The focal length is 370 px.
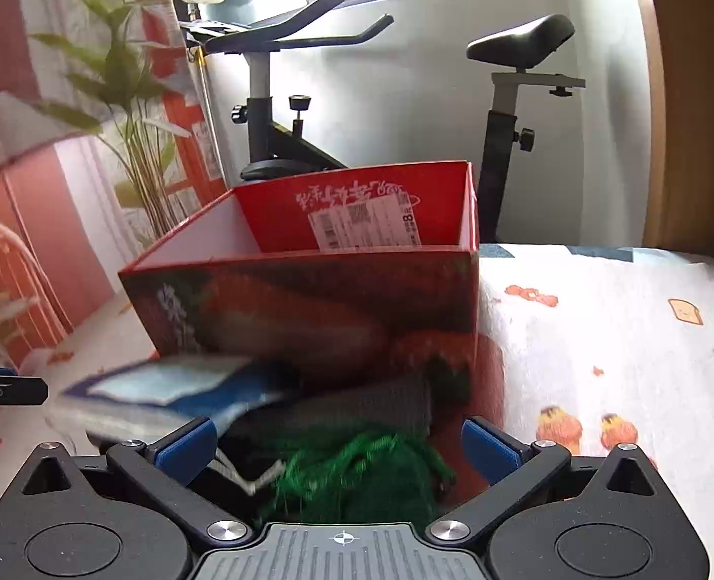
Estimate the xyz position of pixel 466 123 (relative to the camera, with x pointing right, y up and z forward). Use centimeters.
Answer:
(32.2, 49.1, 100.5)

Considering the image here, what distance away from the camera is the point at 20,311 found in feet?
1.365

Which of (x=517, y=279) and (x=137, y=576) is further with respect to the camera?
(x=517, y=279)

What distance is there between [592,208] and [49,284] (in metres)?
1.232

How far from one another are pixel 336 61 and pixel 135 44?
62.1cm

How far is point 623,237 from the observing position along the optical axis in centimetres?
61.6

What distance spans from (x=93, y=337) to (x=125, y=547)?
57.5 cm

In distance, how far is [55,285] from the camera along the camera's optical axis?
1.593ft

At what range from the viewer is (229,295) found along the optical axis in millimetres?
276

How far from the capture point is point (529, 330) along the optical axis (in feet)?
1.089

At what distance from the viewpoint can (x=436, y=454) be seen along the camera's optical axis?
21.1cm

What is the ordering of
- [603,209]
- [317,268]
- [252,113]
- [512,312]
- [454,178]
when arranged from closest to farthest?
[317,268]
[512,312]
[454,178]
[603,209]
[252,113]

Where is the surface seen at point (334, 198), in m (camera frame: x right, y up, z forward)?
(-0.027, 0.112, 0.456)

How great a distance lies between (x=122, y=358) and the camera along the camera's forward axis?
16.45 inches

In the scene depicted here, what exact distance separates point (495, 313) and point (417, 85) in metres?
0.881

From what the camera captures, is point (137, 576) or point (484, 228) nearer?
point (137, 576)

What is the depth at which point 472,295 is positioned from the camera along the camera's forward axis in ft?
0.735

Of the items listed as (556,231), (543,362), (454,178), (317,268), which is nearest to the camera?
(317,268)

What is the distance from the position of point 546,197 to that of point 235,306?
105.5 cm

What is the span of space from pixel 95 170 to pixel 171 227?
224mm

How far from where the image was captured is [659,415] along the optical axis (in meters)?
0.211

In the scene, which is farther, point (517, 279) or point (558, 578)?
point (517, 279)

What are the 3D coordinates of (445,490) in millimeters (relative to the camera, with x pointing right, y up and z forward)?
(53, -114, 192)
